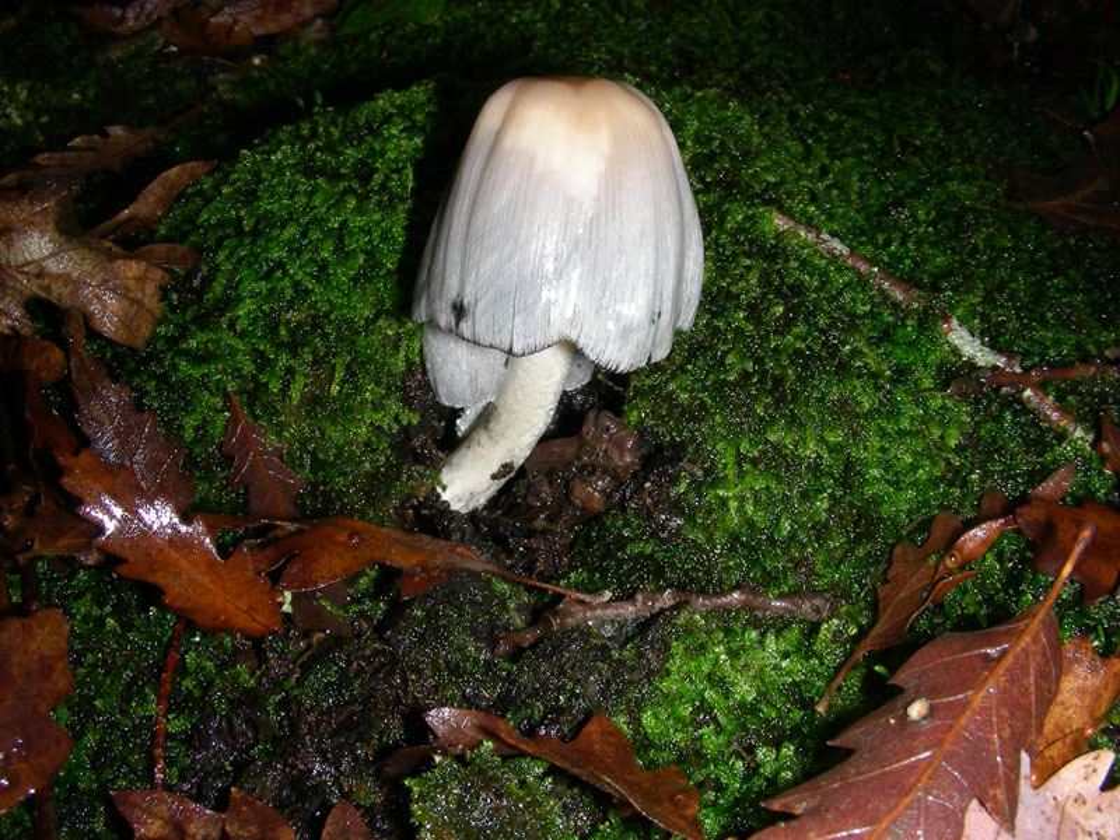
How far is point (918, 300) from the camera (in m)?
0.334
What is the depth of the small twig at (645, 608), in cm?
27.0
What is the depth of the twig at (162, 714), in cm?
25.8
